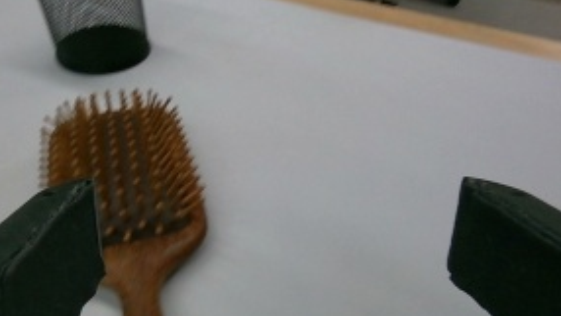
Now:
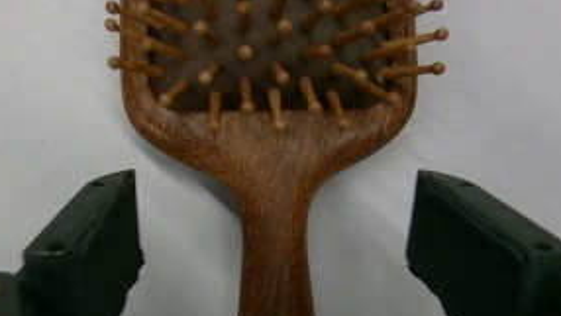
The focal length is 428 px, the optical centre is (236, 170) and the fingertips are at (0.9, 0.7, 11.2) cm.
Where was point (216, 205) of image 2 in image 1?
[106, 308]
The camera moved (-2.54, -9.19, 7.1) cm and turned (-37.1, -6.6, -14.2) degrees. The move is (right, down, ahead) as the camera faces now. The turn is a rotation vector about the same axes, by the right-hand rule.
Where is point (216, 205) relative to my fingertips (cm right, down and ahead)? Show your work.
Match in image 1: (106, 308)
Lens distortion: small
With the camera's turn undone = (106, 308) rotated by (37.1, 6.6, 14.2) degrees = (162, -8)
Parallax in y = -8 - 205 = -213 px
Pixels from centre = -8 - 170 = -178 px
Depth = (focal length * move down - pixels from centre * move ahead) / parallax = (428 * (-9.19) - (-178) * 7.1) / (-213) = (-3933.32 - (-1263.8)) / (-213) = -2669.52 / (-213) = 12.5 cm
Right of the camera = (x - centre x) * depth / focal length = (216 - 236) * 12.5 / 428 = -0.6 cm
Down from the camera = (y - centre y) * depth / focal length = (205 - 170) * 12.5 / 428 = 1.0 cm
From the fingertips = (right, down, depth) - fingertips = (-0.6, 1.0, 12.5) - (0.9, 0.7, 11.2) = (-1.5, 0.3, 1.3) cm
Is that point where the fingertips would close? maybe
